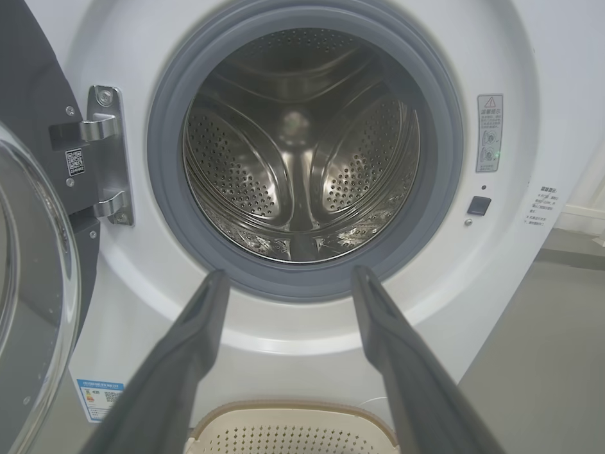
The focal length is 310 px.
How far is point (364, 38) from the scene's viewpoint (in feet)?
0.958

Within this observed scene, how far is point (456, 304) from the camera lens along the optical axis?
1.373 ft

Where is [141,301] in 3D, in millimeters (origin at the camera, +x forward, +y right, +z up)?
(380, -197, -92)

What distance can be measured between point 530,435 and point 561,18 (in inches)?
29.63

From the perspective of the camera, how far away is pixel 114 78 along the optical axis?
0.293m

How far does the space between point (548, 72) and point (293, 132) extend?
45.0cm

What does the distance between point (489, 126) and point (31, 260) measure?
1.363 feet

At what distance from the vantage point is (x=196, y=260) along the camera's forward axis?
1.267 feet

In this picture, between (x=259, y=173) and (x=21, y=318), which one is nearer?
(x=21, y=318)

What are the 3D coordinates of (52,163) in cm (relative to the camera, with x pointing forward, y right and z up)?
(24.2, -19.5, 5.0)

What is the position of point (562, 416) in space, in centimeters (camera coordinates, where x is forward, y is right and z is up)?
(67.2, 58.9, -42.8)

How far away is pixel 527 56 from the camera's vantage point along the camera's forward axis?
0.294 metres

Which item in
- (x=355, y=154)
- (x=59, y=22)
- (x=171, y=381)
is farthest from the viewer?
(x=355, y=154)

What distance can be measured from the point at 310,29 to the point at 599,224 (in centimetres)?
185.1

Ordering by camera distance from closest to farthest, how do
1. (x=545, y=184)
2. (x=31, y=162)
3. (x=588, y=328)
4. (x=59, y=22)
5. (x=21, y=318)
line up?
1. (x=31, y=162)
2. (x=21, y=318)
3. (x=59, y=22)
4. (x=545, y=184)
5. (x=588, y=328)

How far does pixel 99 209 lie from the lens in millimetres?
304

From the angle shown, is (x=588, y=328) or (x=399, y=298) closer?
(x=399, y=298)

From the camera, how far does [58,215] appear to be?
0.565 ft

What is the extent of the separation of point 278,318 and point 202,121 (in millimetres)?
422

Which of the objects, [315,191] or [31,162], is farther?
[315,191]

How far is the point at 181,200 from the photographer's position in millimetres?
348

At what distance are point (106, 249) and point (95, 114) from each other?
0.148 meters

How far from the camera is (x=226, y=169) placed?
0.677 metres
